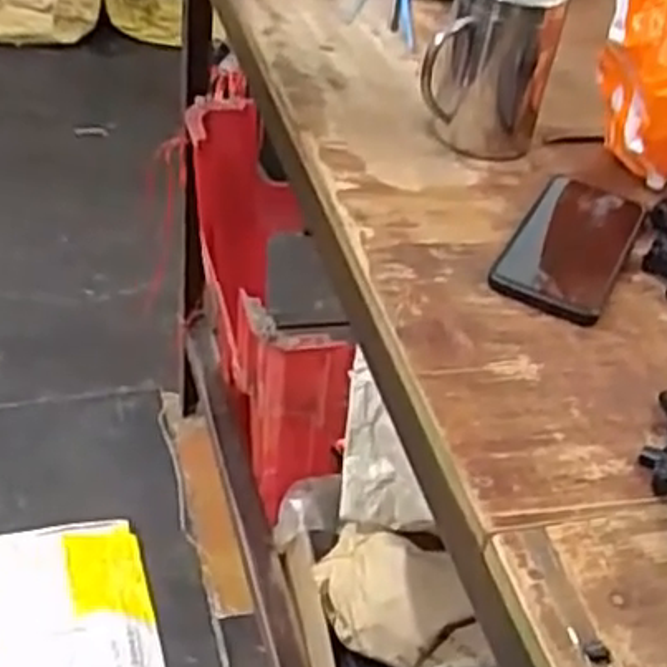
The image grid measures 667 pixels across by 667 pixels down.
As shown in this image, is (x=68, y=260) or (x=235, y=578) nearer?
(x=235, y=578)

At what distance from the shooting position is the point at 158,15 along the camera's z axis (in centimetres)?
229.6

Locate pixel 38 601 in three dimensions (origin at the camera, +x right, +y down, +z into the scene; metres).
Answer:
(-0.362, 0.334, 1.229)

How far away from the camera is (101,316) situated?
1.618 m

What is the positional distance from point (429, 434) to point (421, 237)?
178 millimetres

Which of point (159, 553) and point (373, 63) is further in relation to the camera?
point (159, 553)

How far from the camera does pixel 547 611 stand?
1.402 ft

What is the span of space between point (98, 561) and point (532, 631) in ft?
3.141

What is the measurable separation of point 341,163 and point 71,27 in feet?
5.668

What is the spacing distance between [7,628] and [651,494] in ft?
3.102

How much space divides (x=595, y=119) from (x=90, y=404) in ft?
3.072

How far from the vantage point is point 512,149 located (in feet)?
2.469

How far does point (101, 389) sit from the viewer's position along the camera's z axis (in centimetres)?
150.9

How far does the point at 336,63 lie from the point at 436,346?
0.352 meters

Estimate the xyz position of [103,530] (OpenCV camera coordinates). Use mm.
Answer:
(-302, 263, 1313)

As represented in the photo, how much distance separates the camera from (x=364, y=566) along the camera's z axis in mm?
991

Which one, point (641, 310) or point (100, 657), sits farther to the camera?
point (100, 657)

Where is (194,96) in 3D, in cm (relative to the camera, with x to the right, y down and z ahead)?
(-14.8, -25.5, 113.2)

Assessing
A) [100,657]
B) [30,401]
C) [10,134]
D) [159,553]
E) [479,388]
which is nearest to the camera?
[479,388]

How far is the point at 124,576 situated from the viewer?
4.131 ft

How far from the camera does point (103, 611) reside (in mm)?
1225

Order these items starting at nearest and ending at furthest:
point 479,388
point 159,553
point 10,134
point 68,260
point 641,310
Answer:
point 479,388 < point 641,310 < point 159,553 < point 68,260 < point 10,134

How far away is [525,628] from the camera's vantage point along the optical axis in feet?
1.386
